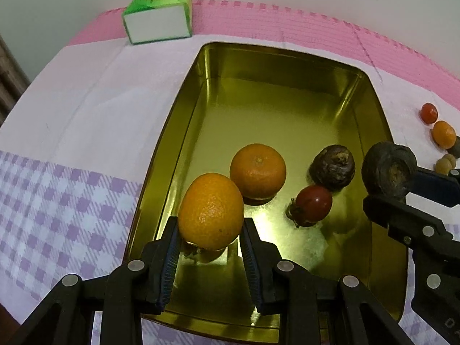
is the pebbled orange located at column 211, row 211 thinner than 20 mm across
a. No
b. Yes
a.

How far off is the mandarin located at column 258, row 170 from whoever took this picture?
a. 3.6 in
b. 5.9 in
b.

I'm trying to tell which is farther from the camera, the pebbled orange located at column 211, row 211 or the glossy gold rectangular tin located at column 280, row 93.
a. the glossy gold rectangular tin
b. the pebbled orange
a.

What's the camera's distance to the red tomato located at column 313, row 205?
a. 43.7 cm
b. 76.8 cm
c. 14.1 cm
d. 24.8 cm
c.

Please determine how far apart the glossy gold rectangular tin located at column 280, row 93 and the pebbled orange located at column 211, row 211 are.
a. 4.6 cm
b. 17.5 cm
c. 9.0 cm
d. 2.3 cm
b.

